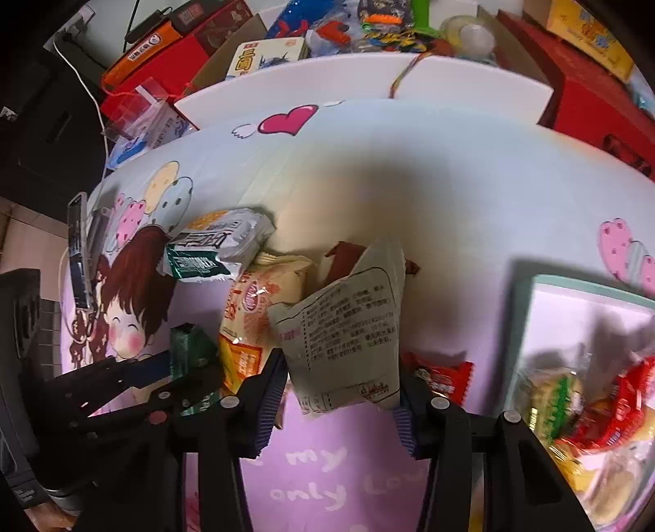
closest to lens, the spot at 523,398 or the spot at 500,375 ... The spot at 523,398.
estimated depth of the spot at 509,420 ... 6.1 cm.
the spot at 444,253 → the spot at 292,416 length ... 14.3 cm.
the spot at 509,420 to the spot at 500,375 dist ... 7.7 cm.
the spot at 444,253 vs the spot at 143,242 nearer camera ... The spot at 444,253.
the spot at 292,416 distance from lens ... 14.9 cm.
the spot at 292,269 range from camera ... 13.5 cm.
